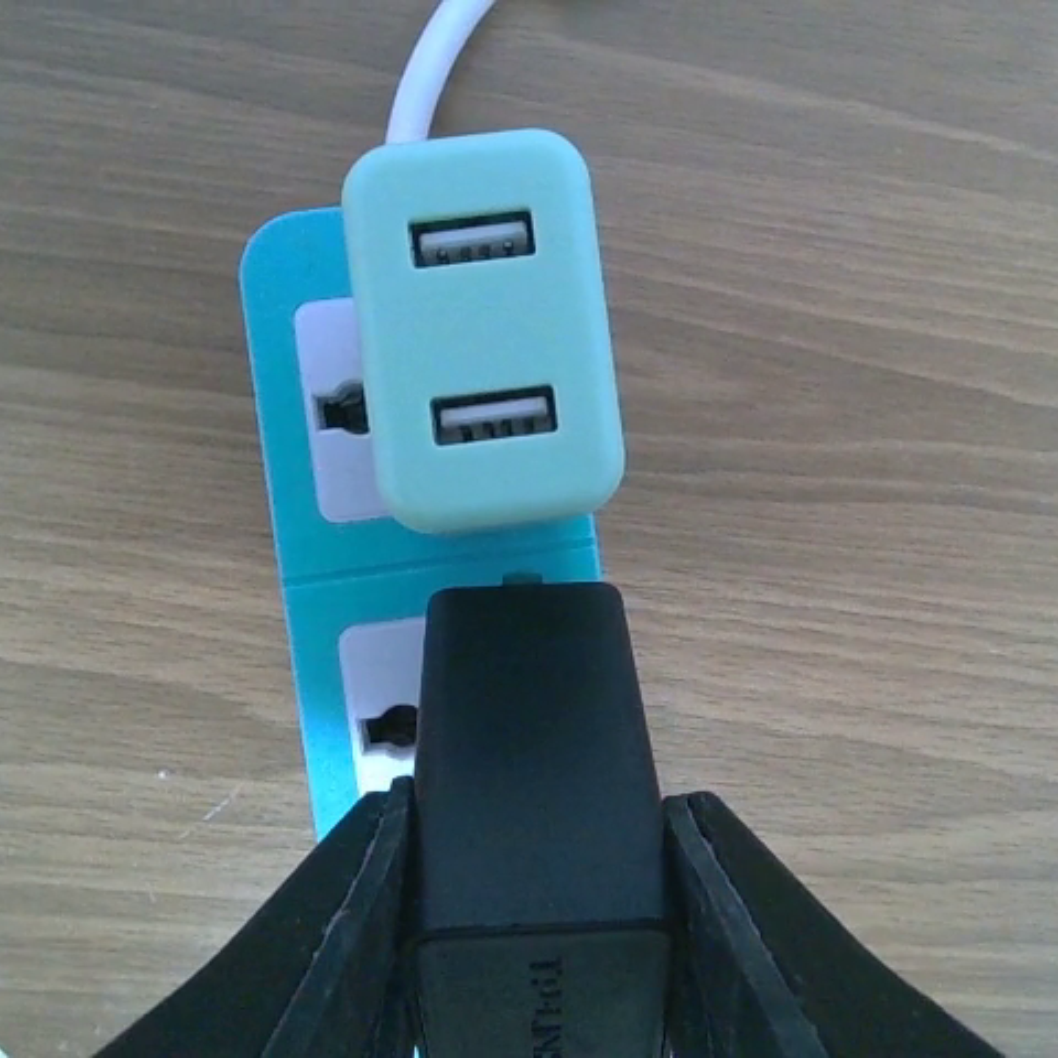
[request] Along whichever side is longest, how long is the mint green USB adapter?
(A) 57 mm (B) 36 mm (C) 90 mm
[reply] (B)
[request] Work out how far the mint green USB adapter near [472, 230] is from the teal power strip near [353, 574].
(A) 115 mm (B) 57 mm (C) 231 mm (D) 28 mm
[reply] (B)
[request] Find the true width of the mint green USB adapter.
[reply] 24 mm
